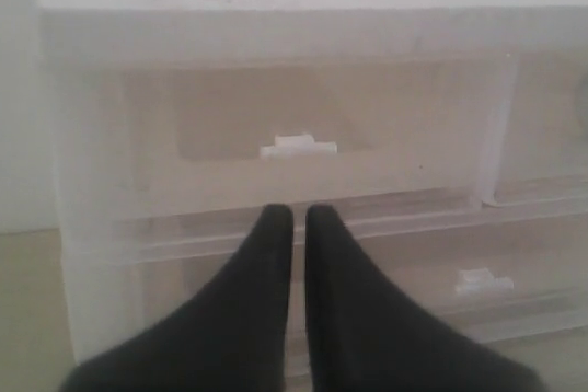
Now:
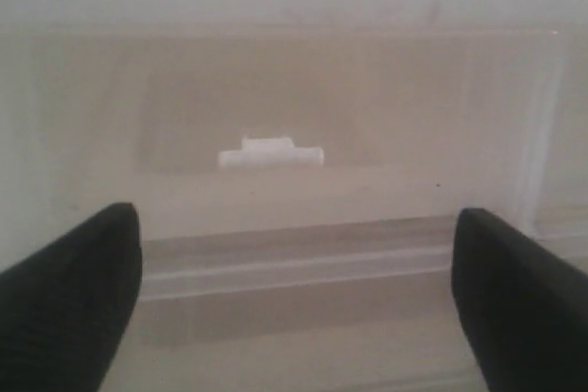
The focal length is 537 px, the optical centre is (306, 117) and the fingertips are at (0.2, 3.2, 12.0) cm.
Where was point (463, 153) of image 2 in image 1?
[440, 142]
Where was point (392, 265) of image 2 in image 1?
[385, 228]
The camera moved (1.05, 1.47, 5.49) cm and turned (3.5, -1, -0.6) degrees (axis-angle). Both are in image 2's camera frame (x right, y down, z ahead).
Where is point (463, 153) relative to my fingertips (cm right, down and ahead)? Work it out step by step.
Match in image 1: (440, 142)
Lens distortion: small
Without the rotation = (440, 142) rotated by (-3.5, 1, 0.6) degrees = (450, 177)
Parallax in y = 177 − 153 = 24 px
Pixels from centre = 177 − 117 = 60 px
Depth = (focal length × move down − pixels from centre × move ahead) / parallax = (537 × 1.47 − 60 × 5.49) / 24 = (789.39 − 329.4) / 24 = 459.99 / 24 = 19.2 cm
Right of the camera = (x − centre x) × depth / focal length = (463 − 306) × 19.2 / 537 = 5.6 cm
Down from the camera = (y − centre y) × depth / focal length = (153 − 117) × 19.2 / 537 = 1.3 cm
From the fingertips = (right, down, depth) − fingertips = (5.6, 1.3, 19.2) − (0.2, 3.2, 12.0) = (5.4, -1.9, 7.2) cm
Between the fingers? no
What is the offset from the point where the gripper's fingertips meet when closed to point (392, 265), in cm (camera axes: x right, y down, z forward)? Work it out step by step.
Match in image 1: (385, 228)
Lens distortion: small
Without the rotation = (385, 228) rotated by (-3.5, 1, 0.6) degrees = (394, 264)
Parallax in x = 394 − 392 = 2 px, too small to triangulate
Estimated depth ≈ 18.2 cm
Right of the camera = (x − centre x) × depth / focal length = (392 − 306) × 18.2 / 537 = 2.9 cm
Down from the camera = (y − centre y) × depth / focal length = (265 − 117) × 18.2 / 537 = 5.0 cm
From the fingertips = (right, down, depth) − fingertips = (2.9, 5.0, 18.2) − (0.2, 3.2, 12.0) = (2.7, 1.8, 6.2) cm
Between the fingers? no
